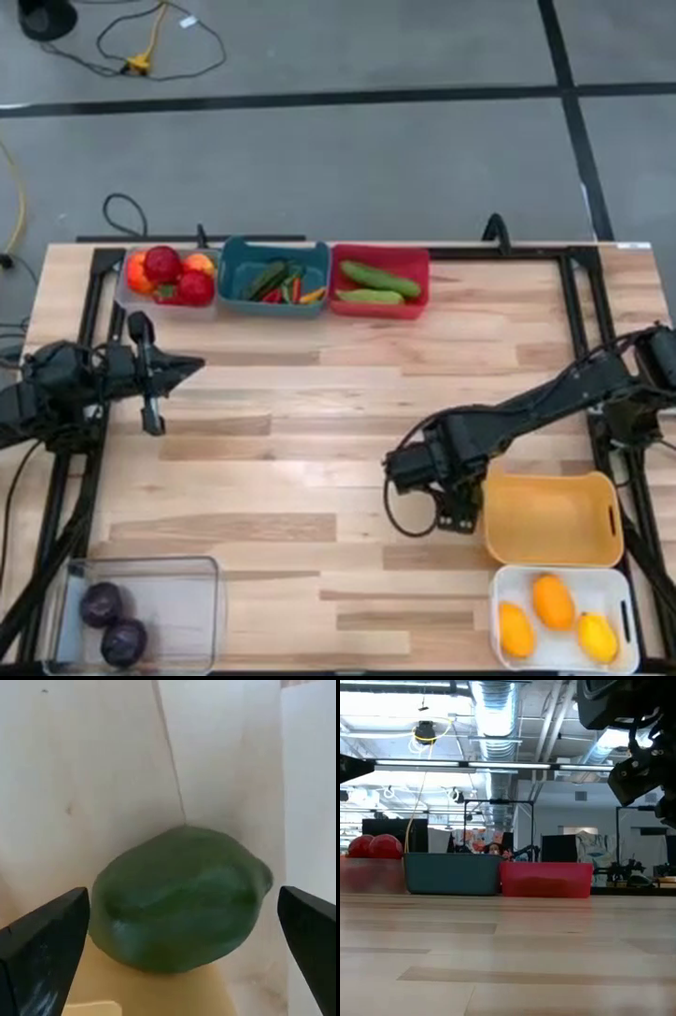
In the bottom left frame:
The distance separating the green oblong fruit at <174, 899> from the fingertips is 0.4 cm.
